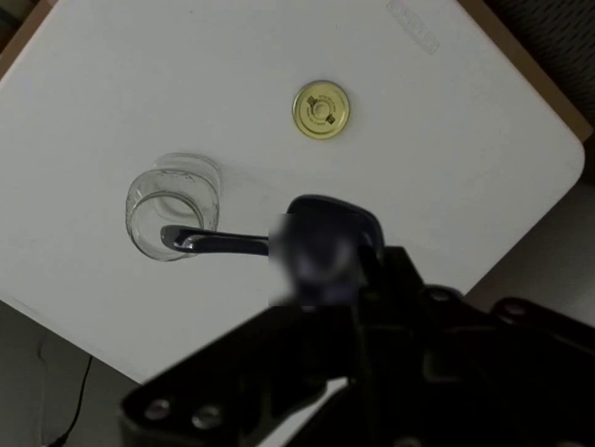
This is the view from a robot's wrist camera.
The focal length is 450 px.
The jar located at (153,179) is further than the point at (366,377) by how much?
309 millimeters
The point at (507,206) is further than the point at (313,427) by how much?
519 millimeters
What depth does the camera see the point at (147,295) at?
578 millimeters
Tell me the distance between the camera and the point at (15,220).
535 millimeters
